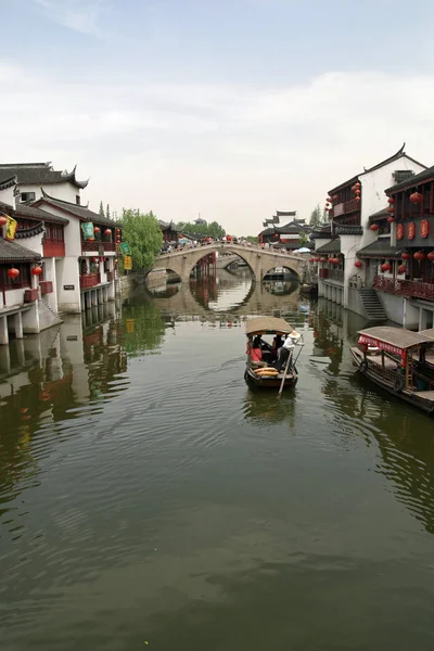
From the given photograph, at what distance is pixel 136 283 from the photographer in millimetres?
65625

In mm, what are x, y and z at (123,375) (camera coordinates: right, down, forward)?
(-3692, 1985, 21781)

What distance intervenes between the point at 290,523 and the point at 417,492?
3204 millimetres

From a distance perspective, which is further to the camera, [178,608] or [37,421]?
[37,421]

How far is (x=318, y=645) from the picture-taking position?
24.8 ft

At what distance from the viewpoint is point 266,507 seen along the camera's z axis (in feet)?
36.1

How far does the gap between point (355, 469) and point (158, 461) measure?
460 cm

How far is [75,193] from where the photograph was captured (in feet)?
145

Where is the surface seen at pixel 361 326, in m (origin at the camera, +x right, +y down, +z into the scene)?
(8.76, 0.03, 33.50)

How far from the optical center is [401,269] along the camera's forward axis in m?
29.9

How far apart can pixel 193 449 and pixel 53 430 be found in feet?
14.1

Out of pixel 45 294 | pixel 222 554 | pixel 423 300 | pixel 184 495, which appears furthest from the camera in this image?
pixel 45 294

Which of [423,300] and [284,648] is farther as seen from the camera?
[423,300]

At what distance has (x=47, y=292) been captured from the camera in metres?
33.2

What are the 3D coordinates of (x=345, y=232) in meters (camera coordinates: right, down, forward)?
(9.36, -6.75, 40.31)

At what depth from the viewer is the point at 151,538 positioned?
9969 millimetres

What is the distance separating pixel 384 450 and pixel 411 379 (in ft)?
13.6

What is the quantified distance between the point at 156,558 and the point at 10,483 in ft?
15.0

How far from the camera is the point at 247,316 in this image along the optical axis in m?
40.4

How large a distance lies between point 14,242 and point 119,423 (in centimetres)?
1714

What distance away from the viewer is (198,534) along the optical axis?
33.1ft

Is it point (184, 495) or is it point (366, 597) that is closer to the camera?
point (366, 597)

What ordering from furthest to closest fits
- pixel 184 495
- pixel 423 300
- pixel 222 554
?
pixel 423 300 > pixel 184 495 > pixel 222 554
